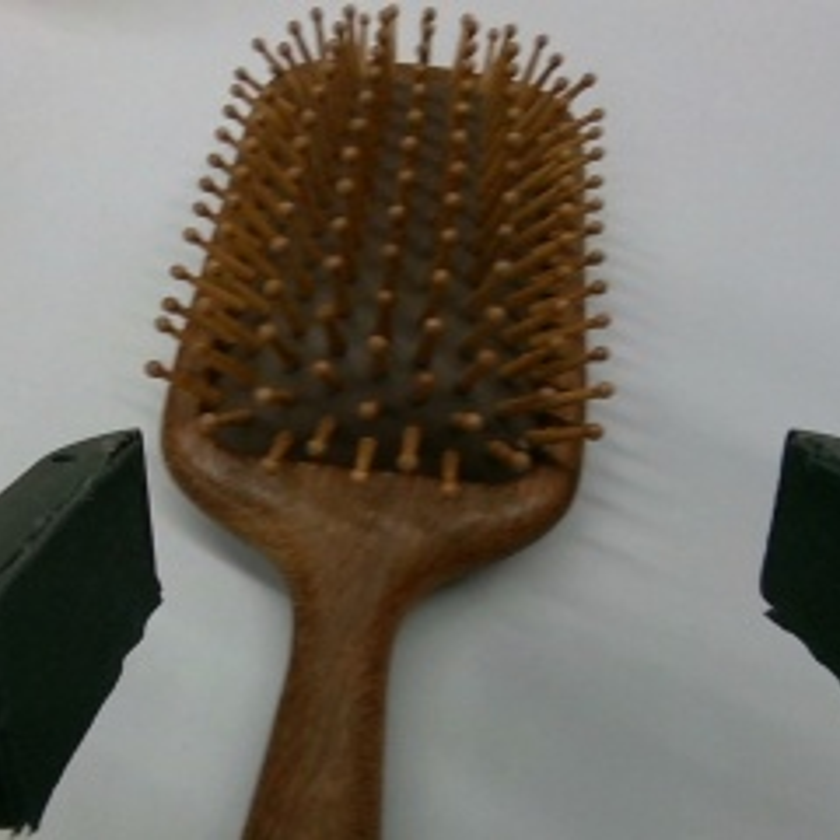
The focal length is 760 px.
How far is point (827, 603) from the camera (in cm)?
8.5
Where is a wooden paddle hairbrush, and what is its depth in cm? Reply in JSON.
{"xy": [372, 432], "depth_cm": 14.2}
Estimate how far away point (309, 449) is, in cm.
14.0
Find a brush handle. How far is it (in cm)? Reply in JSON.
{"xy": [316, 799], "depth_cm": 11.5}
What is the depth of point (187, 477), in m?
0.142
